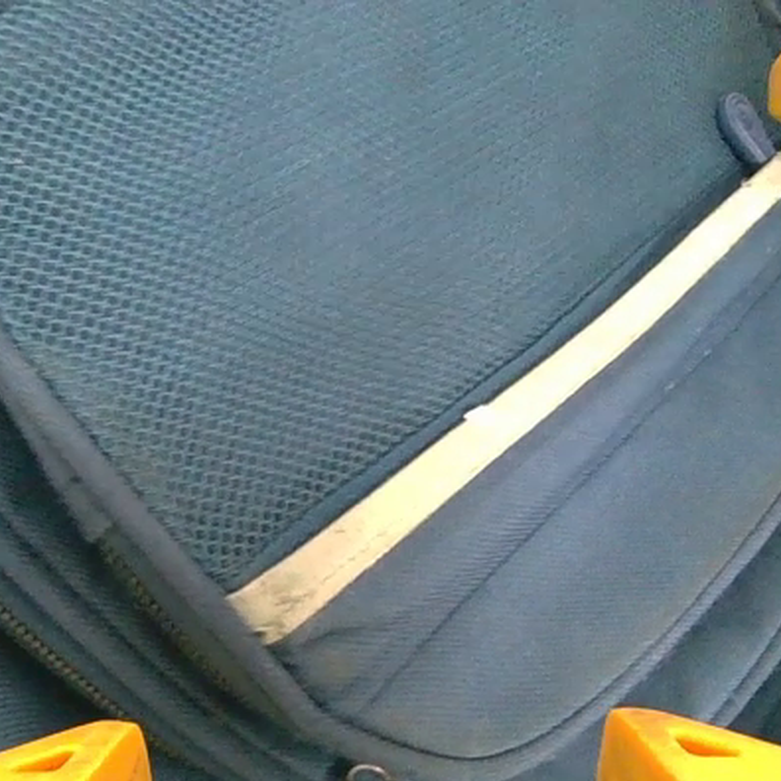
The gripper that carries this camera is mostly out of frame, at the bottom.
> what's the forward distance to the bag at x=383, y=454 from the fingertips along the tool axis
4.9 cm
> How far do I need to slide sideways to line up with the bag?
Right by 0.3 cm
